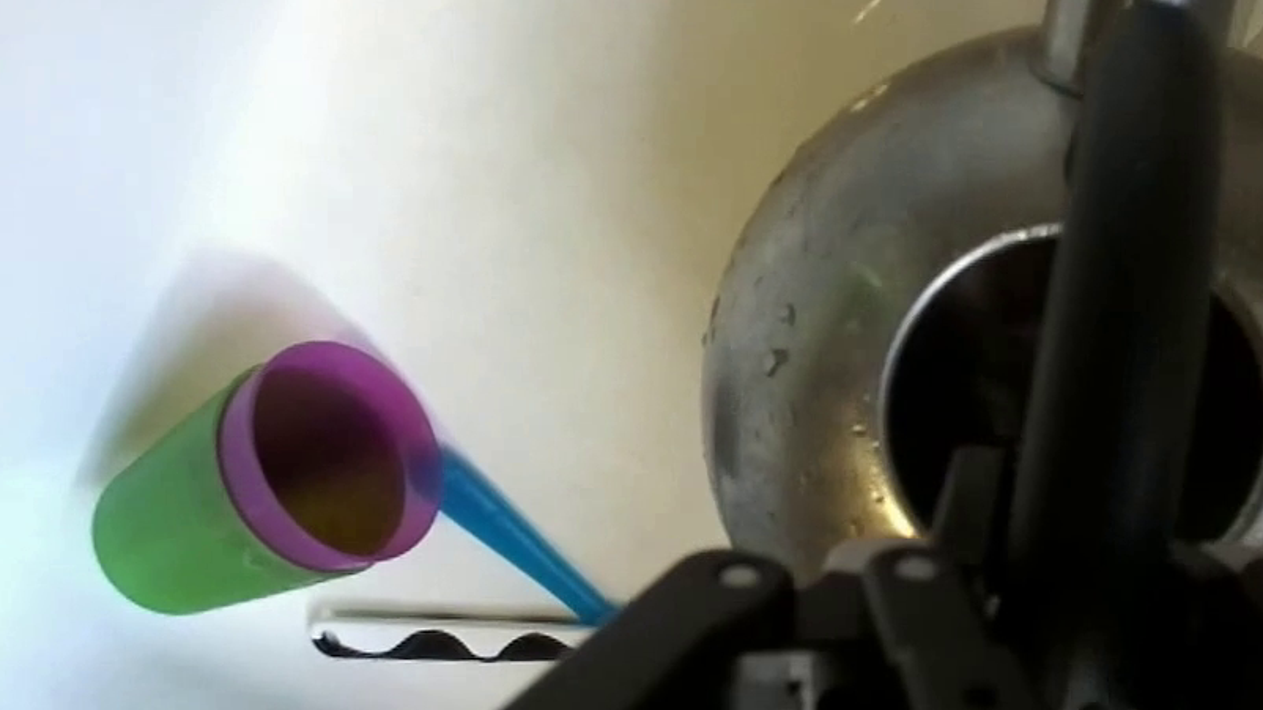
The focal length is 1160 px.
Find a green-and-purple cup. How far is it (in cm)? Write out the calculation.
Location: (232, 523)
Edges: (224, 389), (300, 586)
Apparent size = sqrt((300 - 224)^2 + (586 - 389)^2) = 211 px
Real size: about 6.6 cm
Distance = focal length * real size / apparent size = 1160 * 6.6 / 211 = 36.3 cm
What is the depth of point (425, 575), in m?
0.449
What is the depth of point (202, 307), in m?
0.397
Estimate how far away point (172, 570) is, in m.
0.382
